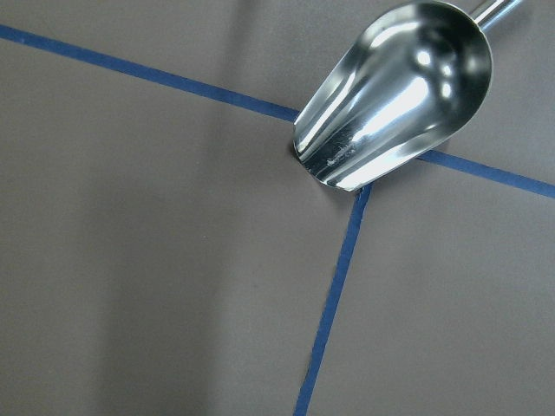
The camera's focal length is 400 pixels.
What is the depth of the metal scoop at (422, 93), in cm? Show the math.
Physical span ≈ 9.8 cm
Opposite edges: (356, 41), (463, 125)
Span in pixels = √((463 − 356)² + (125 − 41)²) = 136 px
Distance = focal length × physical span ÷ span in pixels = 400 × 9.8 ÷ 136 = 28.8 cm
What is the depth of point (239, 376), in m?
0.327
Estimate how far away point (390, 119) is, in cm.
30.2
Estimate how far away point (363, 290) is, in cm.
32.8
